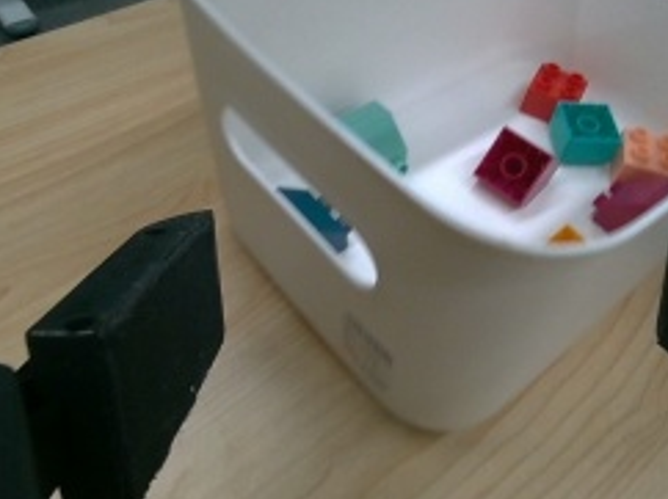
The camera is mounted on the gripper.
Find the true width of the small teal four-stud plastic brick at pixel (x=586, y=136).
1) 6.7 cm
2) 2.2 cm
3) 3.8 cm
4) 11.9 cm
3
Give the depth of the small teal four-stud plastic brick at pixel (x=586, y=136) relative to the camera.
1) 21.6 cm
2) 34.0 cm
2
